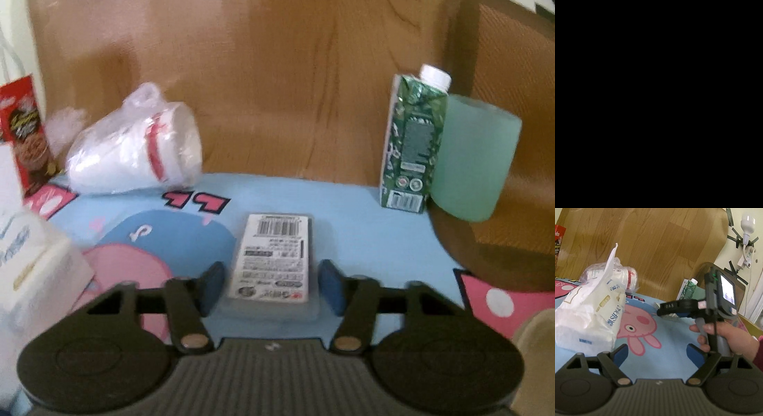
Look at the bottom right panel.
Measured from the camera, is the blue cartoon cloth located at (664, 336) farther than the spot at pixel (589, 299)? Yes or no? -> Yes.
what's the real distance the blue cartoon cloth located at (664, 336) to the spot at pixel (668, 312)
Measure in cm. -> It comes to 5.8 cm.
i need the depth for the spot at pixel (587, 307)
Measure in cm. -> Estimated at 11.0 cm.
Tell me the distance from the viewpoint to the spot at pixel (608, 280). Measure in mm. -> Estimated at 206 mm.
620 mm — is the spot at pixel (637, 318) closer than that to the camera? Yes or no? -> Yes.
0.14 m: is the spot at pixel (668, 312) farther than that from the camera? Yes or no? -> Yes.
